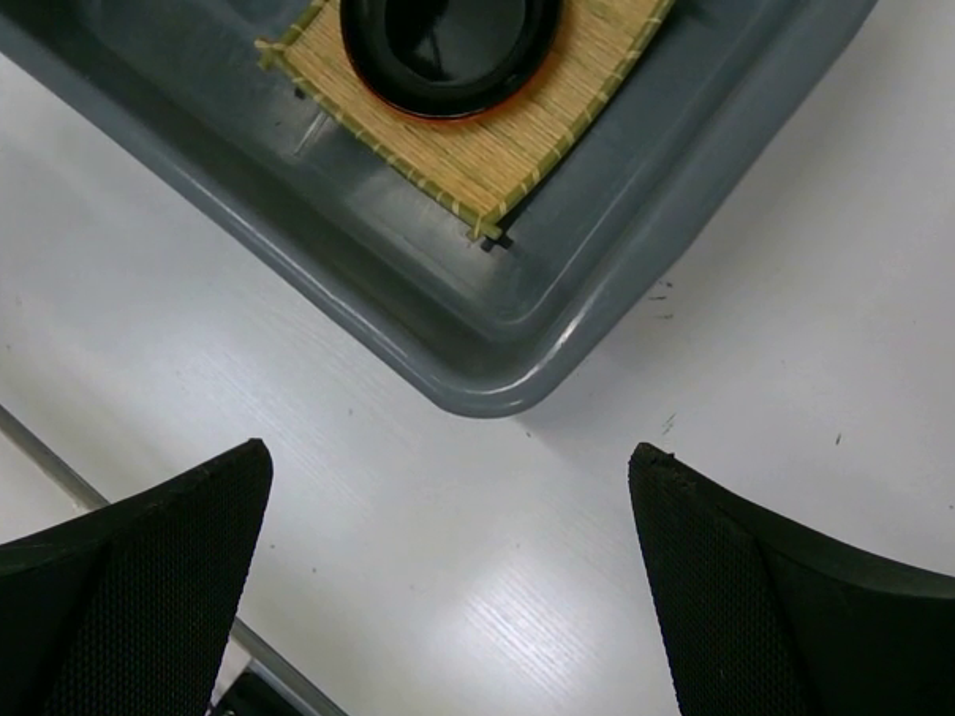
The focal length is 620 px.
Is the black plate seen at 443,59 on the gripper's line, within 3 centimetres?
No

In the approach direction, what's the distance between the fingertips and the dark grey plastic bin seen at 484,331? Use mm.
225

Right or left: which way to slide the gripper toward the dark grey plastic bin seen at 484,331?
right

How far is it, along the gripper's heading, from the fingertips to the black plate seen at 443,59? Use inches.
14.2

